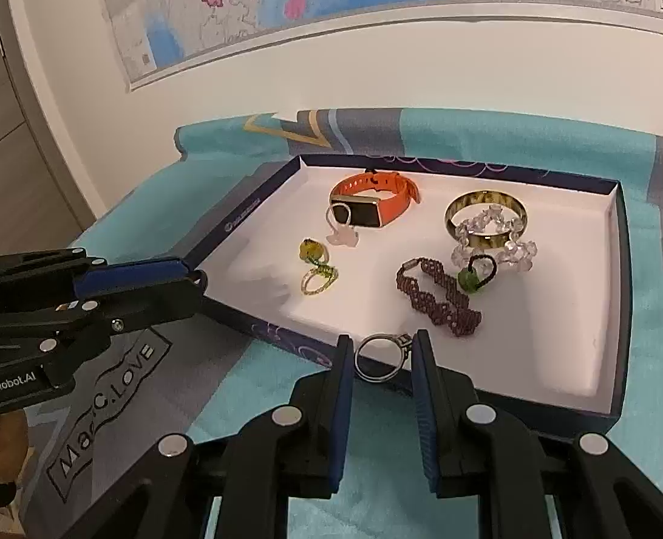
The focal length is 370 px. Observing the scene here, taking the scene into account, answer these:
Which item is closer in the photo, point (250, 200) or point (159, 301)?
point (159, 301)

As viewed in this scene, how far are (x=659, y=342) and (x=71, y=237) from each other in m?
1.64

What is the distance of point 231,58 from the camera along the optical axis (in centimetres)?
44.9

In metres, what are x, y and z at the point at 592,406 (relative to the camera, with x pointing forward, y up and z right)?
(0.139, -0.069, 0.123)

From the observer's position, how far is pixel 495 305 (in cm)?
20.5

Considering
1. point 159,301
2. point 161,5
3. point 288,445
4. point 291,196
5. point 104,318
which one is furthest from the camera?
point 161,5

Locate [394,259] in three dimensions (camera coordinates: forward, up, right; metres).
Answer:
(0.258, 0.007, 0.044)

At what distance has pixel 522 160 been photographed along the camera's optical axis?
0.30m

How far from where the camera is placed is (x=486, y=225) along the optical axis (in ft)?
0.78

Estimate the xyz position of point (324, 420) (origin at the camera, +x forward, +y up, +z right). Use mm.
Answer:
(82, -35, -2)

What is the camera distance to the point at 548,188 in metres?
0.24

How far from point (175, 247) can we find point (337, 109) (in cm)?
23.6

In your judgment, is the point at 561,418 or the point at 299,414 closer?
the point at 299,414

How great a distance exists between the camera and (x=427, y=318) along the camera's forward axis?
0.21 metres

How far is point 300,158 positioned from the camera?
366 millimetres

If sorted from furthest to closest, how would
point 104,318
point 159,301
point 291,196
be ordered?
point 291,196, point 159,301, point 104,318

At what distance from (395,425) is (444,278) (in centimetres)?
10.0

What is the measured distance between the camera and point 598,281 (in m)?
0.19

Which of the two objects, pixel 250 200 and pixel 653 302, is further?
pixel 250 200

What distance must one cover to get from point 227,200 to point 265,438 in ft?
1.17

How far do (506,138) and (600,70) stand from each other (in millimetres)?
114

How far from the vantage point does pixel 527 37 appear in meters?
0.24

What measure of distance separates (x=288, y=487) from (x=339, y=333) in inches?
6.20
